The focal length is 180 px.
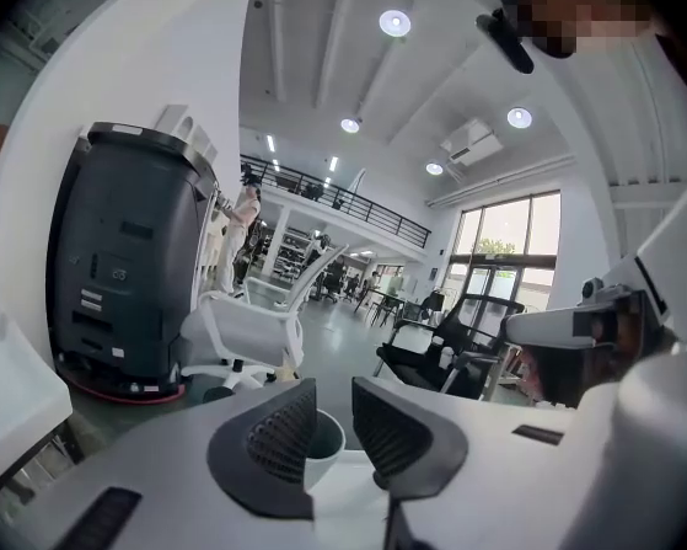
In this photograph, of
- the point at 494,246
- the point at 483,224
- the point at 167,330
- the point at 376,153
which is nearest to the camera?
the point at 167,330

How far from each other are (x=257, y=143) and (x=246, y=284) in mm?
7276

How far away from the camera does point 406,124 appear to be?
15.322 ft

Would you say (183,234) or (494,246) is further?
(494,246)

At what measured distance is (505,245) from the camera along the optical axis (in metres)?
3.948

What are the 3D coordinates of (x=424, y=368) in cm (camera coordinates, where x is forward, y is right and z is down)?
(92.7, 46.3, 52.1)

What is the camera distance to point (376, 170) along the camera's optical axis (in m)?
6.106

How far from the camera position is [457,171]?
502.0cm

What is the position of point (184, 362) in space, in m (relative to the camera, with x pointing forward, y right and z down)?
(0.693, -0.797, 0.429)

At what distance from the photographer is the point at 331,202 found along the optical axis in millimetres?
6055

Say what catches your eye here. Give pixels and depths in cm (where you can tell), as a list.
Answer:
- dark machine (124, 270)
- white office chair (242, 331): 58.7 cm
- cup (323, 439)

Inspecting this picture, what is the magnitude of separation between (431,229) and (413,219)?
0.833m

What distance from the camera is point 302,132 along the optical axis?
5.399m

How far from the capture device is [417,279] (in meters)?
6.455

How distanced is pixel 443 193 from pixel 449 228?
1337 millimetres

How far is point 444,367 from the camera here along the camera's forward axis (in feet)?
3.111

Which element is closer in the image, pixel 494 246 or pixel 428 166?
pixel 494 246

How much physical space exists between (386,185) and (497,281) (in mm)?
4598
